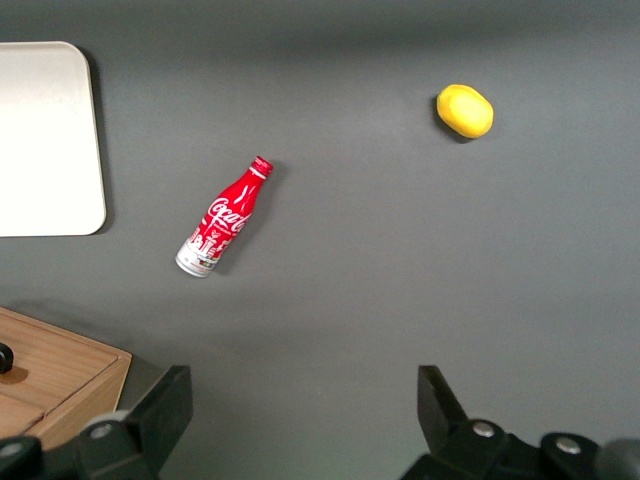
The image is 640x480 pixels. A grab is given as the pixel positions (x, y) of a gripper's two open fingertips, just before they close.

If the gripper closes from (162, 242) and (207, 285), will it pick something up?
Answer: No

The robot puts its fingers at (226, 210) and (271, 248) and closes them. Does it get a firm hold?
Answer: No

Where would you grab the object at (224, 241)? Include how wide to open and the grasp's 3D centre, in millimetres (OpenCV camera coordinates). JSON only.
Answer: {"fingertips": [[207, 201], [249, 232]], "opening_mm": 72, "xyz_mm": [-135, -33, 542]}

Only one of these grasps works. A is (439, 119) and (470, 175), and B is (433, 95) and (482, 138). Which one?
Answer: B

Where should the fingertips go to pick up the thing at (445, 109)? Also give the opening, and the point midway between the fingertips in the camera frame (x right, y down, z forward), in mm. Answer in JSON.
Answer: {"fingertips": [[443, 133], [481, 91]], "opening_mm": 74, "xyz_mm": [188, -175, 524]}

